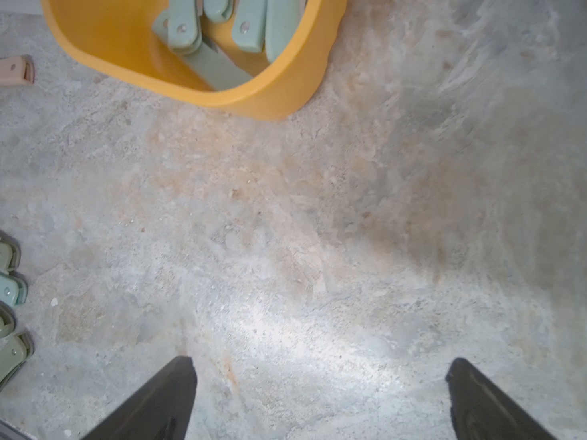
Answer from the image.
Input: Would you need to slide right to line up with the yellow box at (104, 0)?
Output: no
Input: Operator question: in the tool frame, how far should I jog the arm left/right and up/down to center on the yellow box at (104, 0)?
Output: 13.8 cm to the left, 12.5 cm up
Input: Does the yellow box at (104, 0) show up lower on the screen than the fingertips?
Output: no
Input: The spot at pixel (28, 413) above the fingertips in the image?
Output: no
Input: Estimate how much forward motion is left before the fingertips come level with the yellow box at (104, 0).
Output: about 14.7 cm
